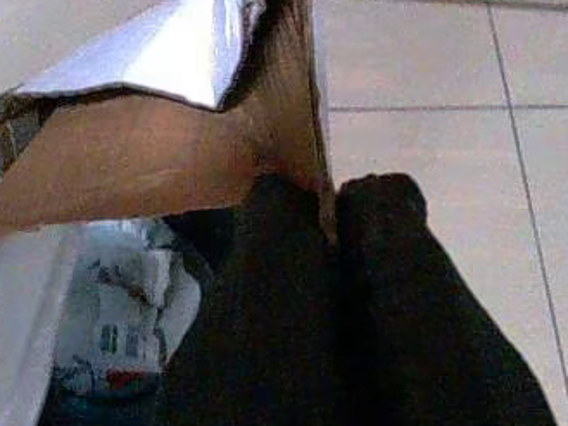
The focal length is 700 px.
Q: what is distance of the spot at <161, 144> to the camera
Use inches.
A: 4.7 inches.
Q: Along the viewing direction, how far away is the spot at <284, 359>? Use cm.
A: 6.2 centimeters.
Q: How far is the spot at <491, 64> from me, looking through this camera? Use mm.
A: 734 millimeters.
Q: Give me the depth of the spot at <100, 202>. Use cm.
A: 11.8 centimeters.
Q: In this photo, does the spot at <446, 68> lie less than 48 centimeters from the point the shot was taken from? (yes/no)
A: No.
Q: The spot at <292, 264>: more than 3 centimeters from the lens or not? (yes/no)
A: Yes.
